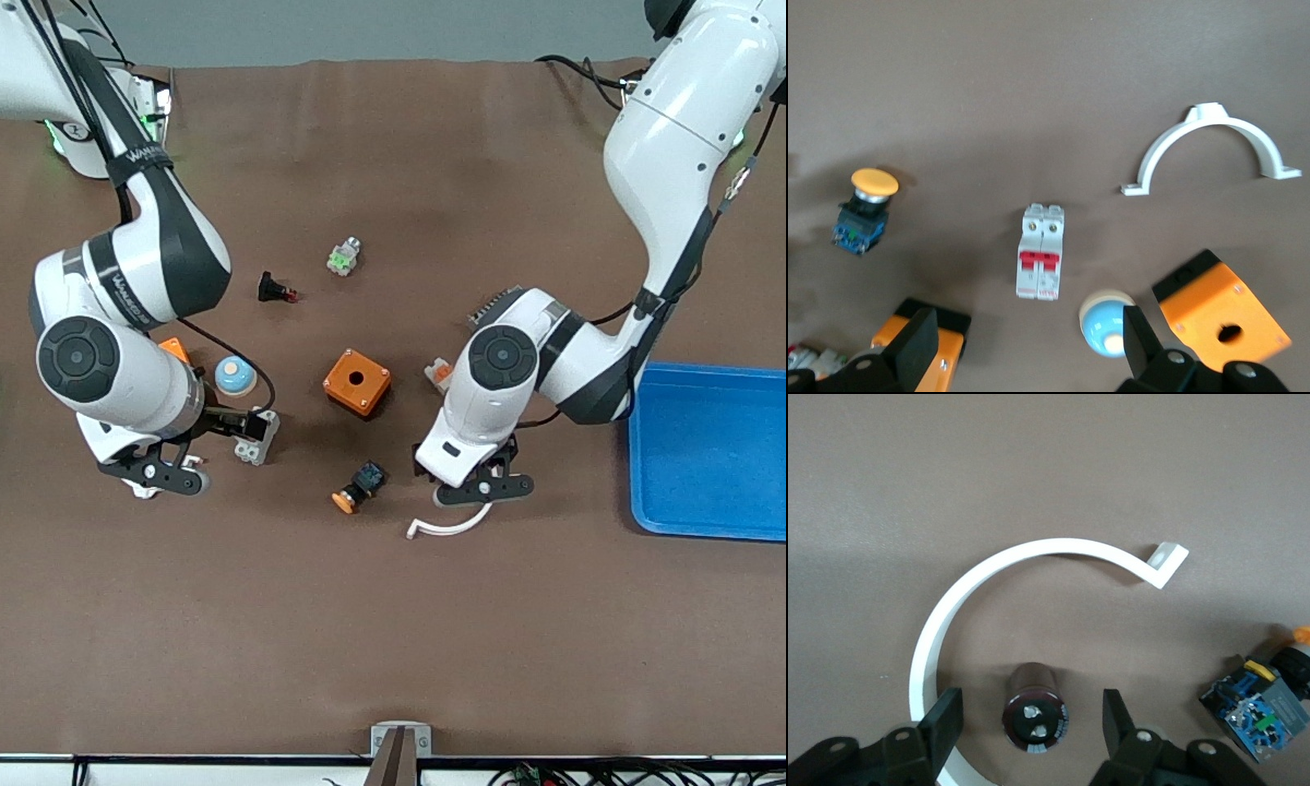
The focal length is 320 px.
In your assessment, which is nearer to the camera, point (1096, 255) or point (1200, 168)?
point (1200, 168)

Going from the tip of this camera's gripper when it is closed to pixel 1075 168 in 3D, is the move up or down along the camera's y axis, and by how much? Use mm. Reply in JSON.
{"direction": "up", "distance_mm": 87}

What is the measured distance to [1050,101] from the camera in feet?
0.926

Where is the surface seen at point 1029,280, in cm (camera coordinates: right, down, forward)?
(-1.7, 6.8, 25.9)

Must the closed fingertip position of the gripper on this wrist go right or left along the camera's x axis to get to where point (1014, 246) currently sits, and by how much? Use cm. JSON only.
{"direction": "left", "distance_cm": 2.7}

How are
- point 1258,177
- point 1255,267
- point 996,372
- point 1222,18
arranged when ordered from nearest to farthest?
point 1222,18 → point 1258,177 → point 1255,267 → point 996,372

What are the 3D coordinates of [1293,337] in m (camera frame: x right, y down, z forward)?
(0.263, 0.152, 0.339)

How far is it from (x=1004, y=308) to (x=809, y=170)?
0.797 feet

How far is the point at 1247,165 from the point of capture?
0.290 meters

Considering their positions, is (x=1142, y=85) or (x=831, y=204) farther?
(x=831, y=204)

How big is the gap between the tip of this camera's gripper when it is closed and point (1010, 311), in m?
0.196

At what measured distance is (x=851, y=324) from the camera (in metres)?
0.360

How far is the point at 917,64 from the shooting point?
27.8 centimetres

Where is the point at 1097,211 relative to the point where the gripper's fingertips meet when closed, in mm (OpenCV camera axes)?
(56, -46, 145)

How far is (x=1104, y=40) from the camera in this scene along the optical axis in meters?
0.266

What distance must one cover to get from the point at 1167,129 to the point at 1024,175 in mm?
138

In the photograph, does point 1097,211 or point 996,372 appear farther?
point 996,372

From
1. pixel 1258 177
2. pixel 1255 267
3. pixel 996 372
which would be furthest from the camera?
pixel 996 372

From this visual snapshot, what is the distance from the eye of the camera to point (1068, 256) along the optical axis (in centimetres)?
32.4

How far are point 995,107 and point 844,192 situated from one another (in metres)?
0.178

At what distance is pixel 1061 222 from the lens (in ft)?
0.893

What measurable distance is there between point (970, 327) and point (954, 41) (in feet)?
0.964

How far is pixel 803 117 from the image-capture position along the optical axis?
296mm

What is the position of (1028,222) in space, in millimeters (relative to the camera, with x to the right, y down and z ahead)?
(-19, 22, 271)

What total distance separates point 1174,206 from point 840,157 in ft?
1.075

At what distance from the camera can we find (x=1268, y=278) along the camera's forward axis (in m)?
0.321

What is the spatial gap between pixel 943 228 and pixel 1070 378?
22.9 centimetres
